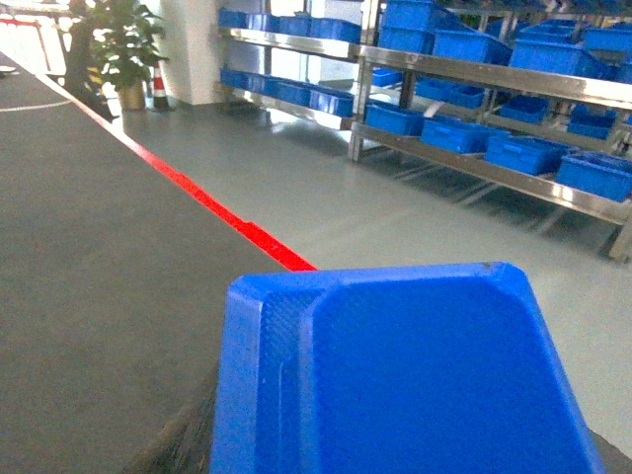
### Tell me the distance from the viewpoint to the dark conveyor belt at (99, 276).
approx. 0.527 metres

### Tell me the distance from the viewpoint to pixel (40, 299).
approx. 0.474 metres

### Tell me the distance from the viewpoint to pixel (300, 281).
approx. 0.078 metres

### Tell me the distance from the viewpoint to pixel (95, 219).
approx. 0.661 metres

